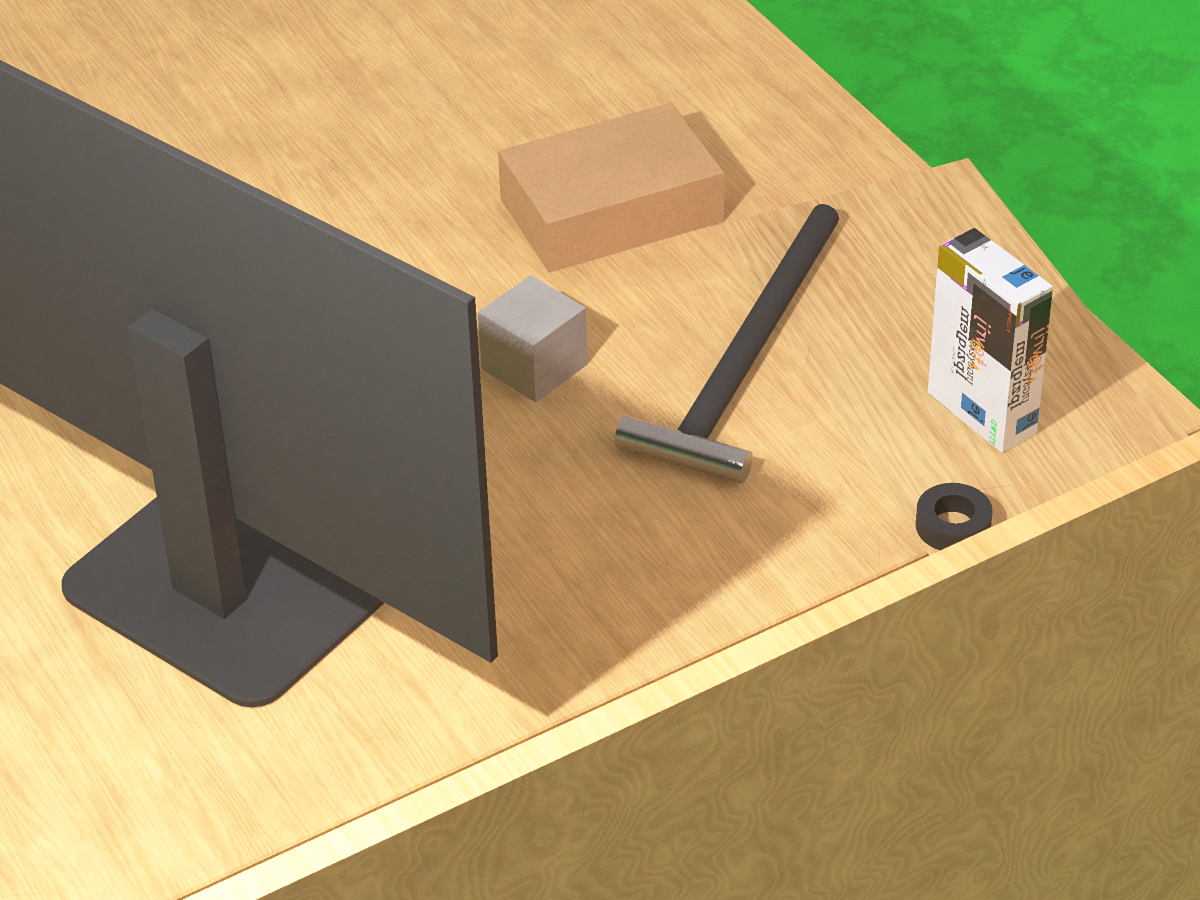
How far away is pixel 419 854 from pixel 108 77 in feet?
4.52

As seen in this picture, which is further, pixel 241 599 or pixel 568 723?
pixel 241 599

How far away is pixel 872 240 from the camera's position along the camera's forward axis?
2610 millimetres

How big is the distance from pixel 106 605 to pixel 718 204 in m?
0.67

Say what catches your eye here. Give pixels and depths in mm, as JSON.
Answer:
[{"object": "cube", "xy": [533, 338], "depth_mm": 2429}]

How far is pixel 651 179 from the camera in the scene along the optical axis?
2.59 m

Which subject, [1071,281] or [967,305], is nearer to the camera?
[967,305]

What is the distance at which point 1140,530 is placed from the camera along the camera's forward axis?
179.6cm

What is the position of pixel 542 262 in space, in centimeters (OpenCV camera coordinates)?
(-5.0, -16.4, 259.5)

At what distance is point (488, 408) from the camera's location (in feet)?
8.08

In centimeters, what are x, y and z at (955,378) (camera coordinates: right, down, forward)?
(29.0, -5.8, 242.0)

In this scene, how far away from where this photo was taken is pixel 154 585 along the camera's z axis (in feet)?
7.57

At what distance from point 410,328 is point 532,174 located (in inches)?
26.57

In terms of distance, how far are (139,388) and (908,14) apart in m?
2.00

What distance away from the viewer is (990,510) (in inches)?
92.02

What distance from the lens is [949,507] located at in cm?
236.0

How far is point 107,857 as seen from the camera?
2.13 meters
